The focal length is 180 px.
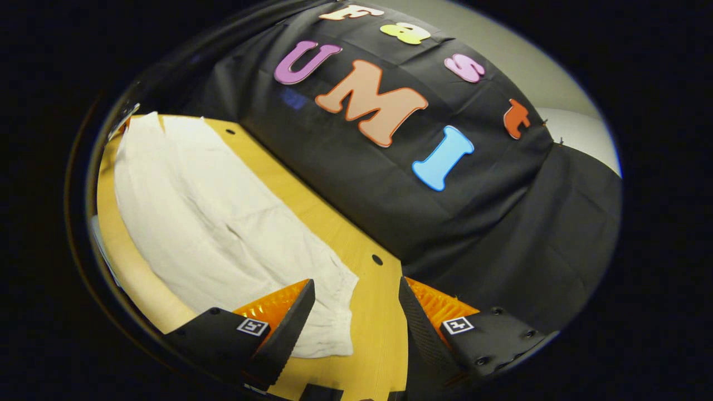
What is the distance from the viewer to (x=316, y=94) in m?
0.55

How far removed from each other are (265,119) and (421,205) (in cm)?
79.5

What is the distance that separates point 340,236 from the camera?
0.62 meters

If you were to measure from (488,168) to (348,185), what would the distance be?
24.82 inches

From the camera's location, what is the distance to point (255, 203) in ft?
1.32

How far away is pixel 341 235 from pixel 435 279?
62.7cm

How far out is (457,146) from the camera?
1.954 feet

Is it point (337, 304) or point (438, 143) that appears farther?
point (438, 143)

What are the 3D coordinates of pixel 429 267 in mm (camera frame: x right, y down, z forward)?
(372, 364, 814)

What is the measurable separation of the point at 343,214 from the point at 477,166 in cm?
63.7

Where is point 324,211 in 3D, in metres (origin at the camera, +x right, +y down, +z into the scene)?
(-0.127, 0.031, 0.686)

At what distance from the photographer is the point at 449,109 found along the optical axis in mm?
539

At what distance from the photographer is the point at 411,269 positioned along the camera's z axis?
82.7 cm

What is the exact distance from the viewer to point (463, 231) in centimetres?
73.6

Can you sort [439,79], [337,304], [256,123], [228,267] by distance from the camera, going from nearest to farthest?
1. [228,267]
2. [337,304]
3. [439,79]
4. [256,123]

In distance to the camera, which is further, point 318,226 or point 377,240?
point 377,240

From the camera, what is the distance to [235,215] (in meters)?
0.32

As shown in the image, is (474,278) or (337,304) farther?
(474,278)

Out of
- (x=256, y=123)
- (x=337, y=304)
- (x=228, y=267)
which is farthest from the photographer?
(x=256, y=123)

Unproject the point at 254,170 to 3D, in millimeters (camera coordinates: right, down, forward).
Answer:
(-355, -134, 532)

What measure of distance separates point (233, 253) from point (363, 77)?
725 millimetres

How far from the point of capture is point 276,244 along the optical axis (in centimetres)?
35.1

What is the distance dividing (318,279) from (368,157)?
491 mm
